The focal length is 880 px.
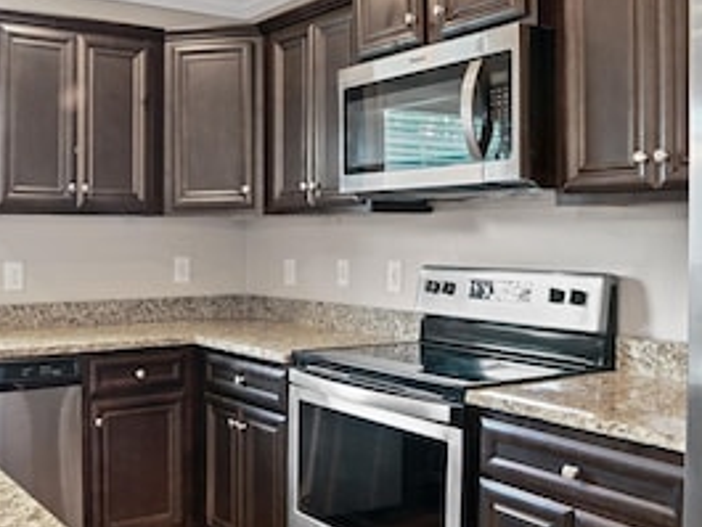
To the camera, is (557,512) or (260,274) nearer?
(557,512)

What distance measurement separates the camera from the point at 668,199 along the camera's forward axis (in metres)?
2.59

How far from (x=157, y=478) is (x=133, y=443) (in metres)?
0.18

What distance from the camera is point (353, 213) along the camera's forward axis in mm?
3661

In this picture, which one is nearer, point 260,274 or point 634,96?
point 634,96

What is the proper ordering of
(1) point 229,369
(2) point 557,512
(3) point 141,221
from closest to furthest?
(2) point 557,512, (1) point 229,369, (3) point 141,221

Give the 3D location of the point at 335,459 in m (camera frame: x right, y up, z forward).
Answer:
(-0.06, -0.63, 2.83)

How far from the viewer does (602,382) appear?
249cm

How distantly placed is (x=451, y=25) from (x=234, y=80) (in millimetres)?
1289

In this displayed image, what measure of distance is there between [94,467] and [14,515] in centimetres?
219

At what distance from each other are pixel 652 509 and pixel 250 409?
1645 mm

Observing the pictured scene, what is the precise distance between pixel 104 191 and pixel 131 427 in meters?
0.99

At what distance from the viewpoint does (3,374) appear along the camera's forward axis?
10.2ft

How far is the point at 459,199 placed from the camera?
3.23 meters

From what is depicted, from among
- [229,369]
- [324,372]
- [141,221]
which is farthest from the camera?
[141,221]

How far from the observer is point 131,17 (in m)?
4.08

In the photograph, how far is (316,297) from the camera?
400 centimetres

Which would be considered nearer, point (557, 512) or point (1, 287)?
point (557, 512)

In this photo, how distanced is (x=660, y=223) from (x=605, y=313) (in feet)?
1.02

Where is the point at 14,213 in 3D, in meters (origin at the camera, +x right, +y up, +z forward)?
(-1.36, 0.20, 3.42)

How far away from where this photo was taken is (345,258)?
383cm

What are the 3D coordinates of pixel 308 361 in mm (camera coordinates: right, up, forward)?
(-150, -326, 2939)

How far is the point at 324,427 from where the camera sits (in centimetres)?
286
